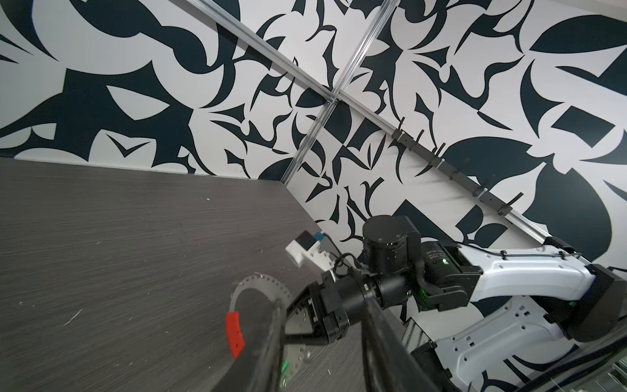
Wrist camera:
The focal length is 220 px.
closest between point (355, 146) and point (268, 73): point (268, 73)
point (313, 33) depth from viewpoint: 704mm
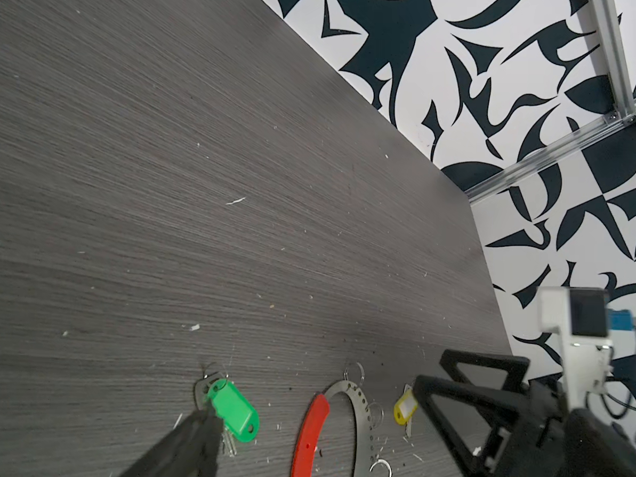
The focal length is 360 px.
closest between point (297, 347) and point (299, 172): point (297, 347)
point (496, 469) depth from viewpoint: 213mm
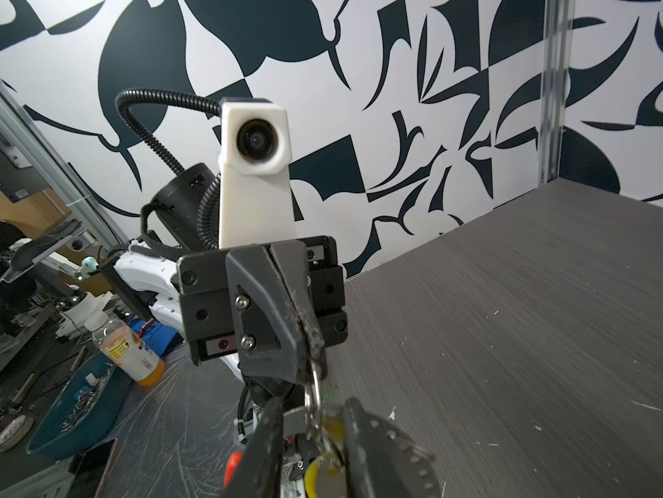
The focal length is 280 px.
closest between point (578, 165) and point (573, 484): point (573, 484)
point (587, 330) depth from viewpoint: 432mm
